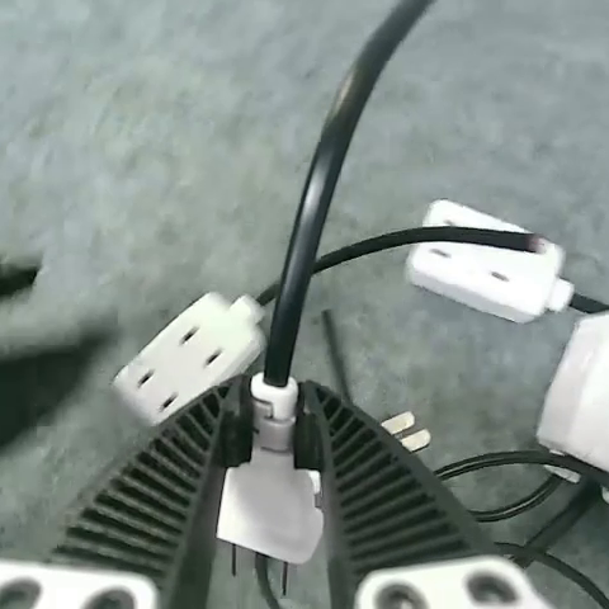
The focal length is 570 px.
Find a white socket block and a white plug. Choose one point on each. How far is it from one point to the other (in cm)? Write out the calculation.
White socket block: pixel (193, 357), depth ~ 19.7 cm
White plug: pixel (265, 509), depth ~ 13.7 cm
Difference across the image ~ 4.3 cm
Depth difference = 19.7 - 13.7 = 6.0 cm
Distance = sqrt(difference across the image**2 + depth difference**2) = sqrt(4.3**2 + 6.0**2) = 7.4 cm
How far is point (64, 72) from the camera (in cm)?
25.2
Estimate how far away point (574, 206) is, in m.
0.225
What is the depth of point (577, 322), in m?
0.213
